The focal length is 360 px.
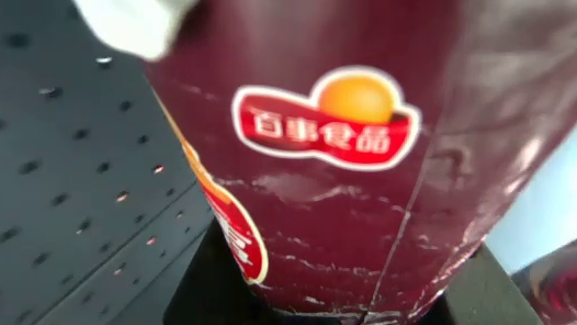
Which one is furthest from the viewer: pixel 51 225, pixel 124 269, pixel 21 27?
pixel 124 269

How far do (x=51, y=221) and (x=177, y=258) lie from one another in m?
0.11

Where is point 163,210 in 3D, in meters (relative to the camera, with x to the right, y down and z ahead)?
(-0.081, 0.031, 0.238)

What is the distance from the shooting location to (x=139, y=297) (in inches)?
10.03

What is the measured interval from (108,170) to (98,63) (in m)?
0.06

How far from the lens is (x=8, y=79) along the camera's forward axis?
0.13 metres

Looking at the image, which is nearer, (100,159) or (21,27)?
(21,27)

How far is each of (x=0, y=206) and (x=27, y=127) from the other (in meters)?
0.04

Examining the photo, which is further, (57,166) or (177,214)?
(177,214)

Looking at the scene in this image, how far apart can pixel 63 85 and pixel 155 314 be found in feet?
0.56

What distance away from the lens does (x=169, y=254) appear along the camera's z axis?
0.26m

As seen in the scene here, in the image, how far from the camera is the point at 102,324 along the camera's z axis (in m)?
0.24

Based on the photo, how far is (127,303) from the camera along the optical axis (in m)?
0.25

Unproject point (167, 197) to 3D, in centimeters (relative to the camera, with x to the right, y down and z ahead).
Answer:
(-7.7, 2.2, 23.3)

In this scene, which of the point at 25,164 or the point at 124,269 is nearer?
the point at 25,164

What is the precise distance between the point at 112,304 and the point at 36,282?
6.3 centimetres

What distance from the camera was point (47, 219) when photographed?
0.17 metres

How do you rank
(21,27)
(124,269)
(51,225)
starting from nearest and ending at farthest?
1. (21,27)
2. (51,225)
3. (124,269)

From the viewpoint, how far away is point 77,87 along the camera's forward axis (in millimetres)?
154

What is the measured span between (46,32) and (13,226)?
0.09 meters

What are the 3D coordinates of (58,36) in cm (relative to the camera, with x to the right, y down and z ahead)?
(-8.7, -4.8, 13.9)

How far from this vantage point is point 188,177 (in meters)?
0.24

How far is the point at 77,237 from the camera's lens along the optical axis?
0.19 meters
